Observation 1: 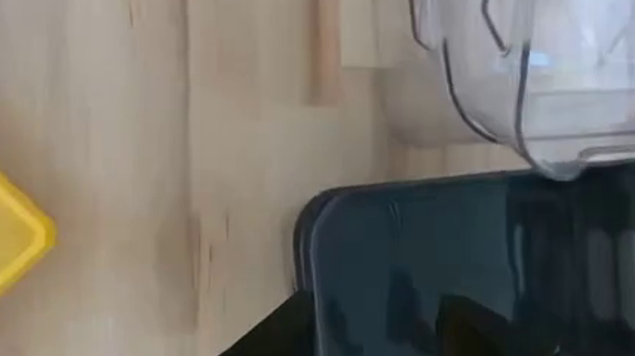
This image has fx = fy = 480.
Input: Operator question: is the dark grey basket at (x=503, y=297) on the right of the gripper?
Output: yes
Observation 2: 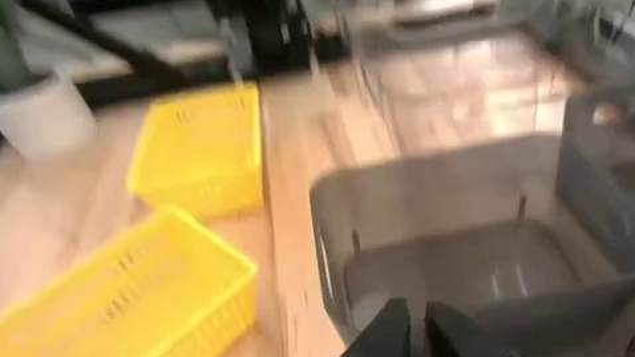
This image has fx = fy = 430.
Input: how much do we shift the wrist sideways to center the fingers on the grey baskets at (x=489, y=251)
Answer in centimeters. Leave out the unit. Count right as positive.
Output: +7.5
